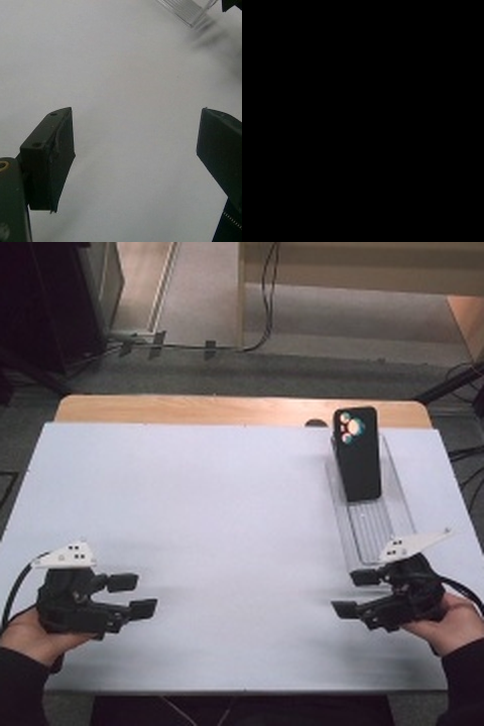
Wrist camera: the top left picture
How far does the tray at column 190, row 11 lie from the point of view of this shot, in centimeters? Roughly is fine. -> 38 cm
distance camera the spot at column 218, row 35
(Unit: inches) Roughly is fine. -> 15 in
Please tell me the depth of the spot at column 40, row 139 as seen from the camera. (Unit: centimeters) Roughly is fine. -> 7 cm
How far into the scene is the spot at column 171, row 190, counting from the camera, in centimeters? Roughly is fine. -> 19 cm
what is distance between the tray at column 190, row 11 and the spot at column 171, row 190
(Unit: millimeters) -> 324 mm
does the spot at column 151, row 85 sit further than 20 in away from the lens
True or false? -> false
